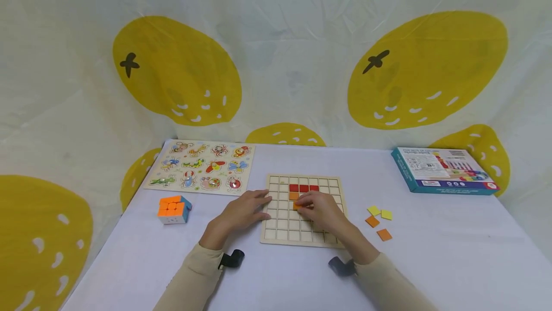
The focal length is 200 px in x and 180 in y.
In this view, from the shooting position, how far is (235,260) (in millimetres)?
431

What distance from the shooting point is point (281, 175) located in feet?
2.031

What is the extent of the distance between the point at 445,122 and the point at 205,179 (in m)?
0.725

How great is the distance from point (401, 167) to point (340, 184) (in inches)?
8.08

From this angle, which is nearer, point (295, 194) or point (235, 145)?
point (295, 194)

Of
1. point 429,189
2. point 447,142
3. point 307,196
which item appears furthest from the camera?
point 447,142

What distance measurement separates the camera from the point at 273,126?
0.650 meters

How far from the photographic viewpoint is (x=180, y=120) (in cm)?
66.1

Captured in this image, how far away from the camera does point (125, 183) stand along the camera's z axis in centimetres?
55.5

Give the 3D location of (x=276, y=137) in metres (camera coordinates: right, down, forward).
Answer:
(0.018, -0.064, 0.688)

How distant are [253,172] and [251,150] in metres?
0.098

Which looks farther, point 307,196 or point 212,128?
point 212,128

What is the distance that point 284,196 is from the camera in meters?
0.567

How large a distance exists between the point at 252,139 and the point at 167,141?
308mm

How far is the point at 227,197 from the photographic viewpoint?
1.891 feet

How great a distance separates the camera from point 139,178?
2.014 feet

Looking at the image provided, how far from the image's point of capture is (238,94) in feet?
1.842

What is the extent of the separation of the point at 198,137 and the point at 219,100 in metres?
0.206

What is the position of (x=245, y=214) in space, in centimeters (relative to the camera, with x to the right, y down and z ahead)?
(-5.8, 14.9, 45.3)

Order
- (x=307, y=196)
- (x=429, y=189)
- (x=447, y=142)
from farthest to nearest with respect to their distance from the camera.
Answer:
(x=447, y=142)
(x=429, y=189)
(x=307, y=196)

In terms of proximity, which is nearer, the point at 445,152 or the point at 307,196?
the point at 307,196

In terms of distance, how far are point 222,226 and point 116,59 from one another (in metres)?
0.500

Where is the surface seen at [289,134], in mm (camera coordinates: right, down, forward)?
(60, -76, 669)
